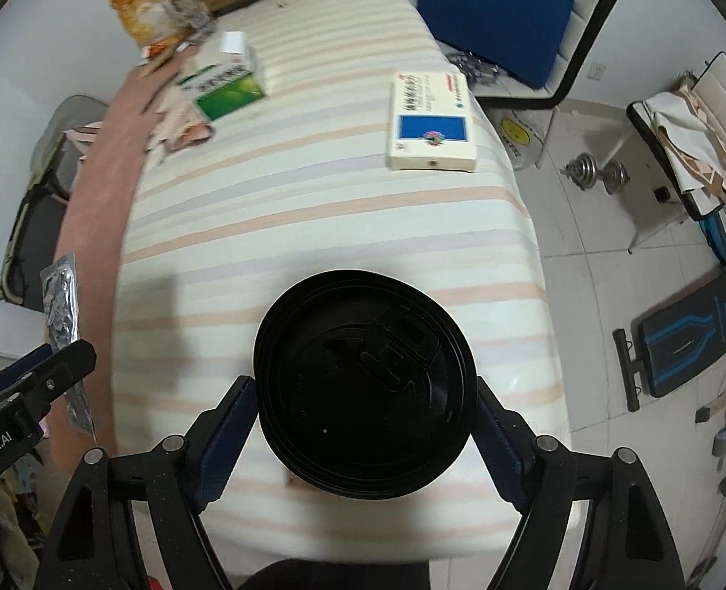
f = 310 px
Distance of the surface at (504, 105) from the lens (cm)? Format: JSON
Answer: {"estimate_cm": 62.5}
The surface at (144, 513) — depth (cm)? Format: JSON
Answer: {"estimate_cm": 20.9}
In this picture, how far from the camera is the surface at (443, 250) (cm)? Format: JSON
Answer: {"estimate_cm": 22.2}
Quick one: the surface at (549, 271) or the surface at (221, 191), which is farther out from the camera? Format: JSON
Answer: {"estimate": "surface at (549, 271)"}
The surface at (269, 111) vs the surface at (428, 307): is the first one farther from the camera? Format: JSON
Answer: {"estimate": true}
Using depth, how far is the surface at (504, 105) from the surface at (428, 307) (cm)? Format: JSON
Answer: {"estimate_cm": 79.8}
